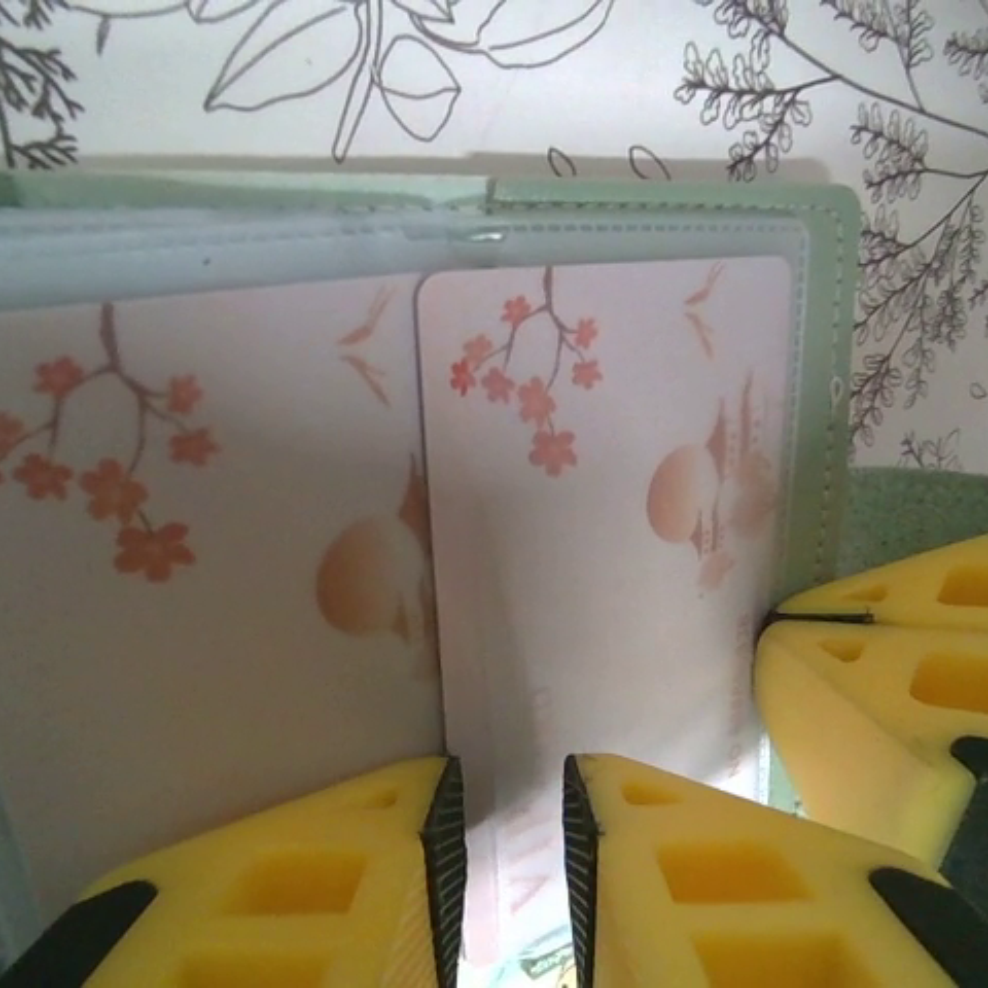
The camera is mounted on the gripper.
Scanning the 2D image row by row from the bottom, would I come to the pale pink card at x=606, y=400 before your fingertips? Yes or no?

no

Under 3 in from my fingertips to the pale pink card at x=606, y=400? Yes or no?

yes

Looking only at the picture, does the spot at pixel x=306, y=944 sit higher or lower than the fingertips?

lower

